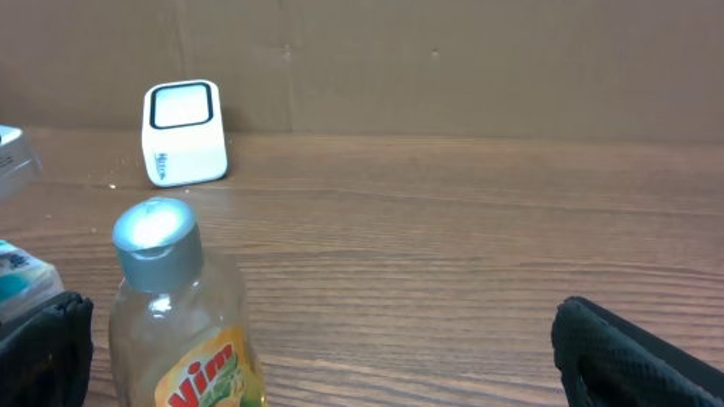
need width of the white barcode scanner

9 cm

